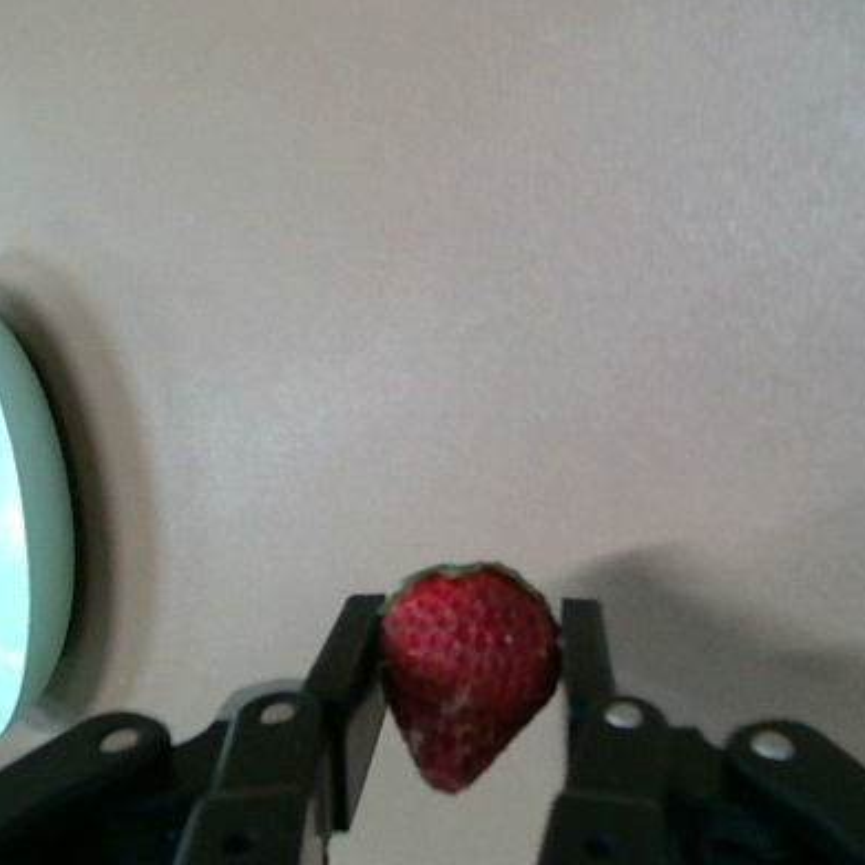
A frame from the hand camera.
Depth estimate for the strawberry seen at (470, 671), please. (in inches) 5.3 inches
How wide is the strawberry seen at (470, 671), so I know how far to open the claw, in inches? 1.2 inches
